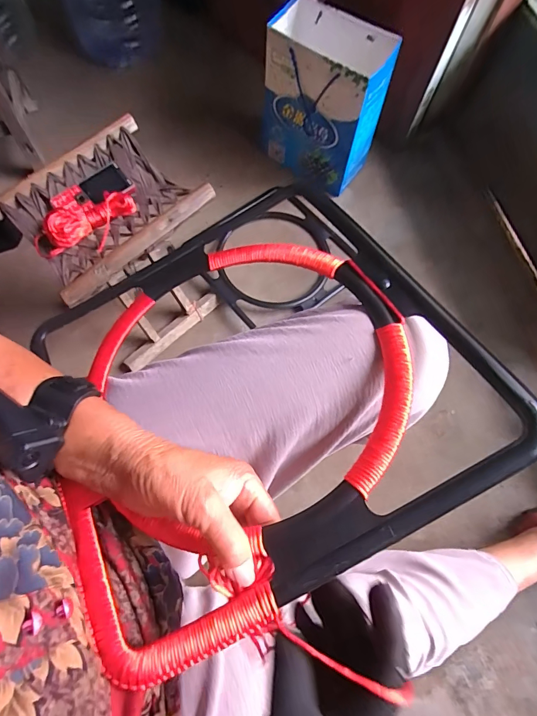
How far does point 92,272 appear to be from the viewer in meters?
0.545

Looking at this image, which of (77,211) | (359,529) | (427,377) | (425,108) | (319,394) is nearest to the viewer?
(359,529)

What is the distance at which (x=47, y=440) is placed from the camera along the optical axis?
0.718ft

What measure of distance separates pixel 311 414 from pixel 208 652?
6.79 inches

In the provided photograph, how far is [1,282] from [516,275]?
4.052 feet

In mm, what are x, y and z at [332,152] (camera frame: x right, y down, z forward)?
(135, -457, 936)

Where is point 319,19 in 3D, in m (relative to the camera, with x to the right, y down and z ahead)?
(0.092, -0.664, 0.840)

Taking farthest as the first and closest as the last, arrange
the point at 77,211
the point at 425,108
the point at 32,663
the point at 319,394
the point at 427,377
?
the point at 425,108 → the point at 77,211 → the point at 427,377 → the point at 319,394 → the point at 32,663

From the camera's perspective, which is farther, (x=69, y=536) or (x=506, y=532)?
(x=506, y=532)

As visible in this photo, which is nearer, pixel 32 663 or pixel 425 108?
pixel 32 663

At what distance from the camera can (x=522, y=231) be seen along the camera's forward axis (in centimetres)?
114.8

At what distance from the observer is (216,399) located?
297mm

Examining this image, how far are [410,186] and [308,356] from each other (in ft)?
3.118

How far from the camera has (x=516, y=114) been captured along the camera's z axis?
97.6cm

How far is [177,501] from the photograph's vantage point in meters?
0.232

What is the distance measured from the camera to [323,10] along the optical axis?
2.719 ft

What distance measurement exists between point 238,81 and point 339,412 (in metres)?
1.371

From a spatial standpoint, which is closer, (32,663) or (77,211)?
(32,663)

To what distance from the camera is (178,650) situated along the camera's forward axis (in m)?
0.224

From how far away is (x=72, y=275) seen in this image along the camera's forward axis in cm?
55.0

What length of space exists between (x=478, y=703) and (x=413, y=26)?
1.256m

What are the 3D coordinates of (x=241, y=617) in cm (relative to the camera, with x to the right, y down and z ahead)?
(-1.9, 16.7, 22.9)

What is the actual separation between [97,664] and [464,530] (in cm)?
72.3
